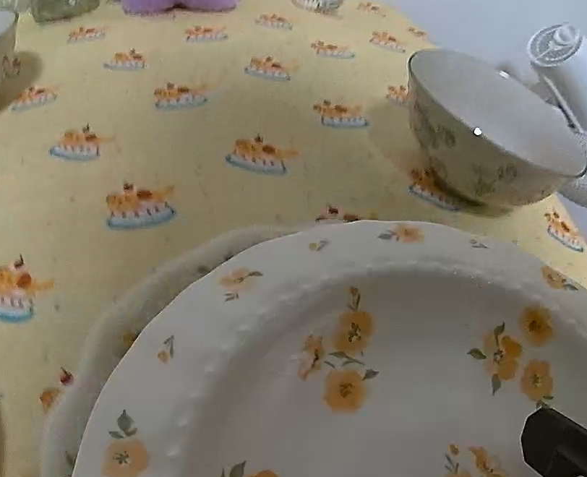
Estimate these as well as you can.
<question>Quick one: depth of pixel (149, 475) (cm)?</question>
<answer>8.5</answer>
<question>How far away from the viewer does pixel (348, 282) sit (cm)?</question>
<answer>13.7</answer>
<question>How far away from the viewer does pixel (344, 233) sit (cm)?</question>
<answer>15.4</answer>
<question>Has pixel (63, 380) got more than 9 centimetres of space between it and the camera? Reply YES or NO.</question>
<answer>YES</answer>
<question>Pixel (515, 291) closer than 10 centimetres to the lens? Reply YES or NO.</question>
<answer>NO</answer>
